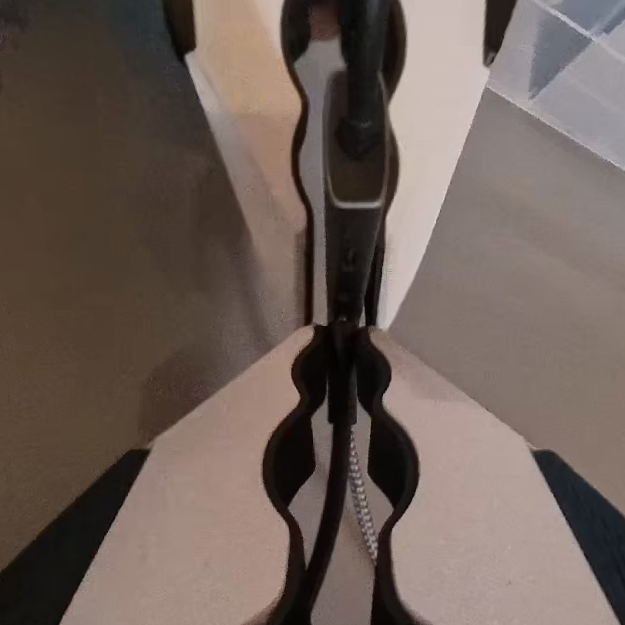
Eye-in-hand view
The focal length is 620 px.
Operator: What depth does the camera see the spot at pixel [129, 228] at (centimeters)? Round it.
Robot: That's 22cm.
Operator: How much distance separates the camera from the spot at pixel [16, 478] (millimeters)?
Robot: Roughly 180mm from the viewpoint.
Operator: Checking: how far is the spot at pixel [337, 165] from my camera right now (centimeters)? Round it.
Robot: It's 11cm away.
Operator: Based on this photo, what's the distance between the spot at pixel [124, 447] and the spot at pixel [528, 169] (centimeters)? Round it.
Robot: Roughly 23cm.
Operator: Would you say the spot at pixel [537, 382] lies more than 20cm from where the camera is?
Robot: yes
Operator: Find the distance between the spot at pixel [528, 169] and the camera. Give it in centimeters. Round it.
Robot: 31cm from the camera.
